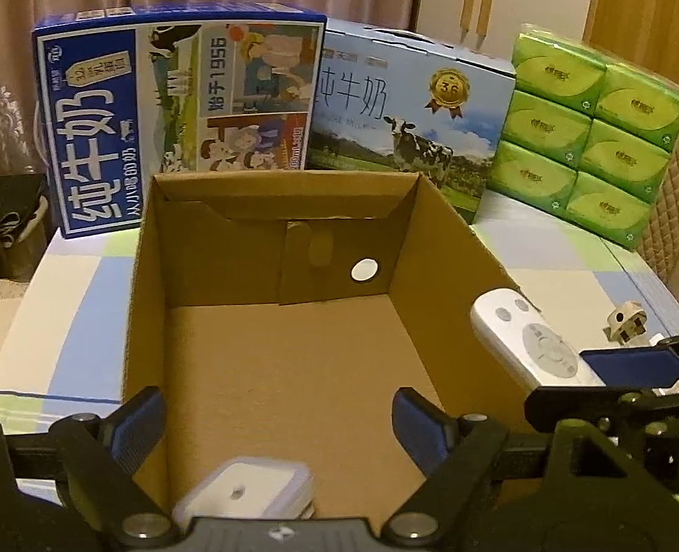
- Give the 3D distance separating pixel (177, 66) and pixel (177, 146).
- Roughly 0.084 m.
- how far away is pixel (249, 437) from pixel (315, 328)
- Around 0.121 m.
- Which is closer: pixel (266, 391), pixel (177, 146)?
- Should be pixel (266, 391).
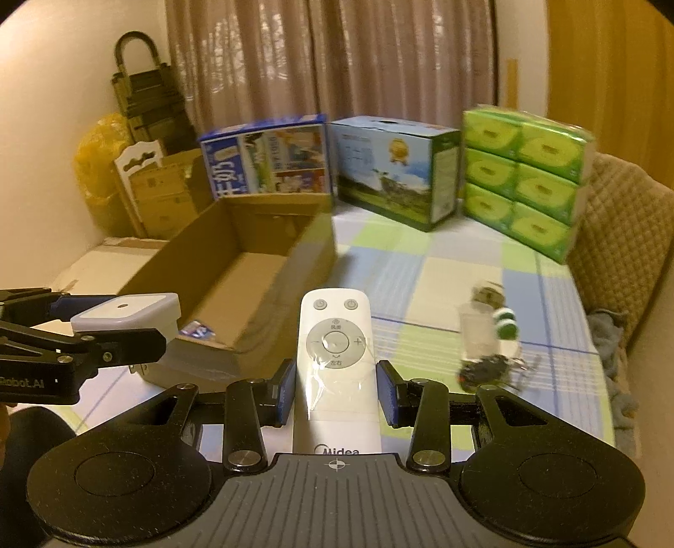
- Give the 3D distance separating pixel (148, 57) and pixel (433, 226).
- Roughly 2.118 m.
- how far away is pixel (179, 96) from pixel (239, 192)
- Around 1.659 m.
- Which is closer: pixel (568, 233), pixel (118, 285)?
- Should be pixel (568, 233).
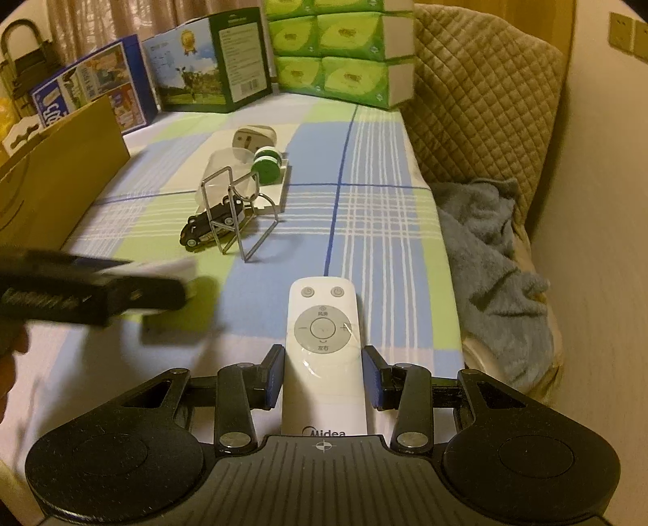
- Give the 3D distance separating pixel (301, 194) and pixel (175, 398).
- Roughly 0.250 m.
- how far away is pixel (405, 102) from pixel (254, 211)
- Around 0.358 m.
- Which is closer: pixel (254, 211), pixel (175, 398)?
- Should be pixel (175, 398).
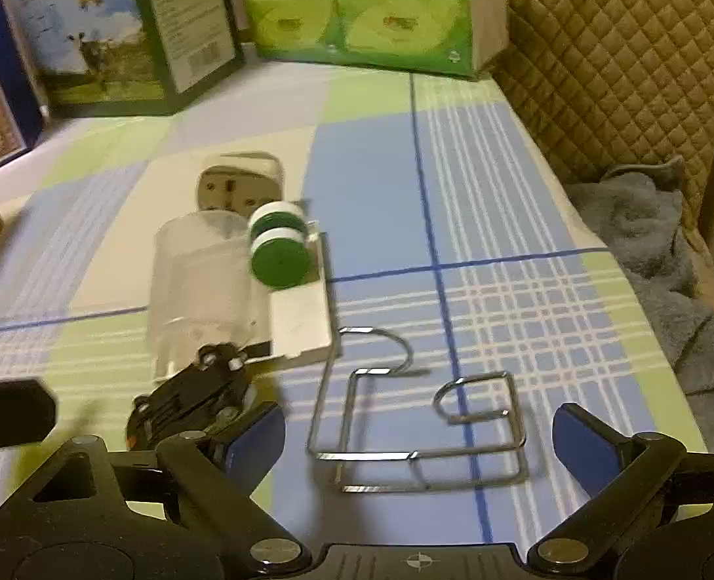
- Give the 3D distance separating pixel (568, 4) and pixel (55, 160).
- Roughly 0.598 m.
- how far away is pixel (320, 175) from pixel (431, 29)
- Around 0.174 m.
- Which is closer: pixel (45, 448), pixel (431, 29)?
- Should be pixel (45, 448).
